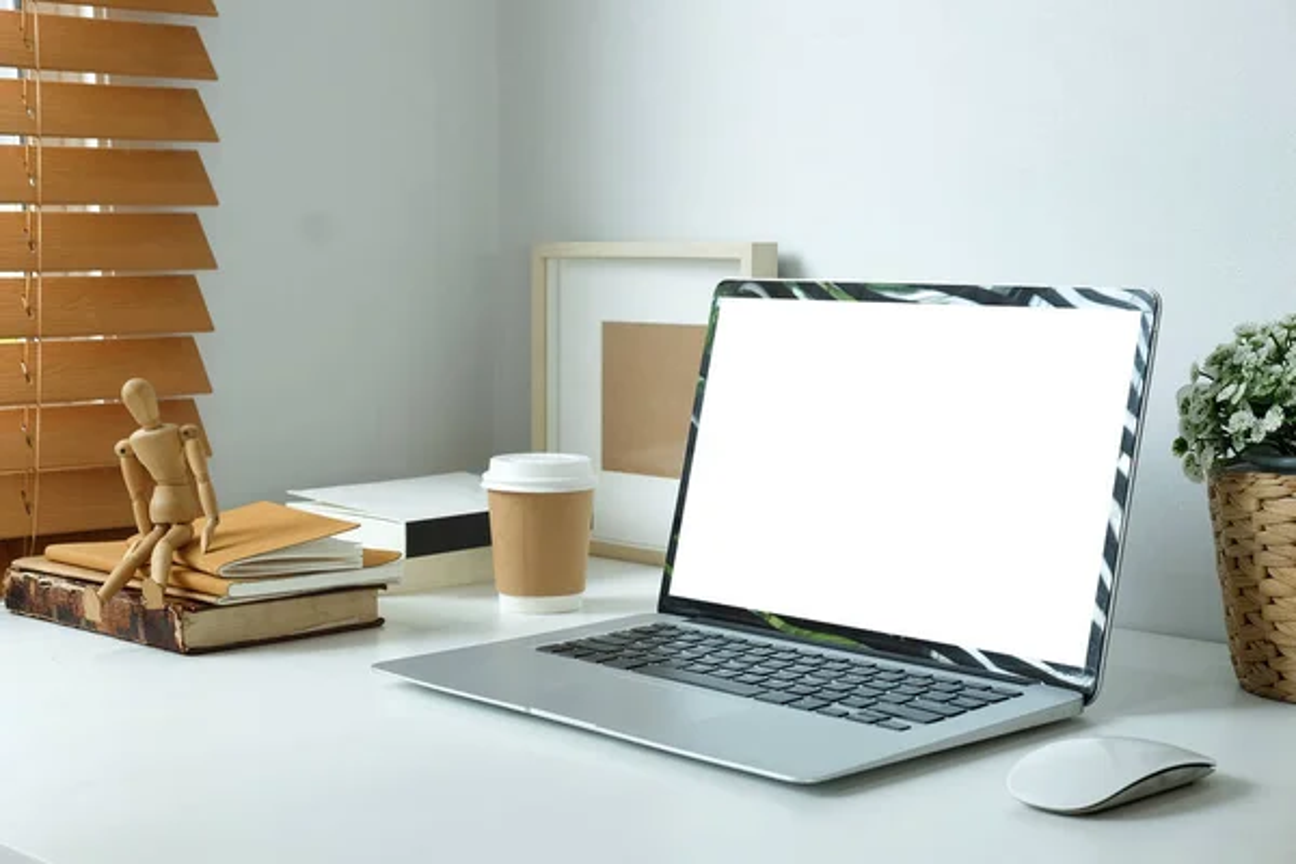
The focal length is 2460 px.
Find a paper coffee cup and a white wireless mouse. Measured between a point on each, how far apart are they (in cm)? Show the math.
Paper coffee cup: at (541, 530), depth ≈ 156.4 cm
White wireless mouse: at (1102, 774), depth ≈ 115.7 cm
Offset across the image ≈ 29.9 cm
Depth offset = 156.4 - 115.7 = 40.7 cm
Total distance = √(offset across the image² + depth offset²) = √(29.9² + 40.7²) = 50.5 cm
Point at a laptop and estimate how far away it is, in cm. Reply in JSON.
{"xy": [869, 532], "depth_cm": 143.3}
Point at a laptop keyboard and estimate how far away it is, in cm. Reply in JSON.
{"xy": [785, 677], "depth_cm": 134.1}
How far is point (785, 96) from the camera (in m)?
1.715
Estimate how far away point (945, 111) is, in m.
1.616
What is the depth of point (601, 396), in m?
1.824
